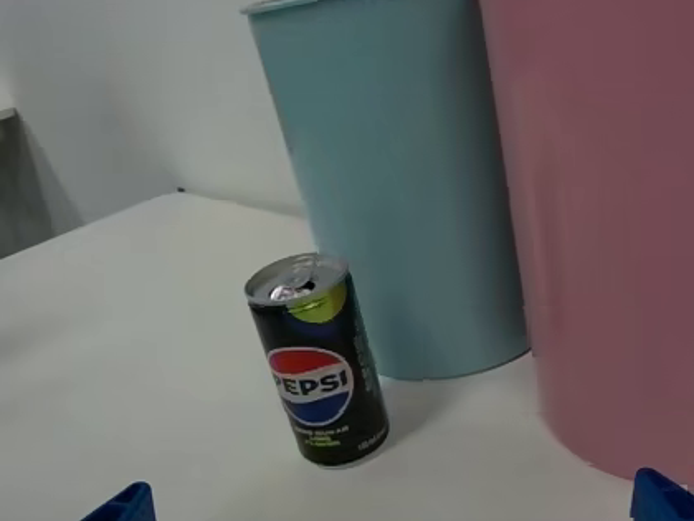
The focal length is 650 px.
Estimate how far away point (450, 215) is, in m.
0.347
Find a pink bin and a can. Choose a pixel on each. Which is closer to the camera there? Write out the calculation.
Pink bin: pixel (645, 116), depth ≈ 21.0 cm
Can: pixel (313, 333), depth ≈ 30.7 cm
Depths: 21.0 < 30.7
Closer to the camera: pink bin
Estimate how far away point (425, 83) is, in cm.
31.2
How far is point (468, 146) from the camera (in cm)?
33.1
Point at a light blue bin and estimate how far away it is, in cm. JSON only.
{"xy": [387, 116], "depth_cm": 32.1}
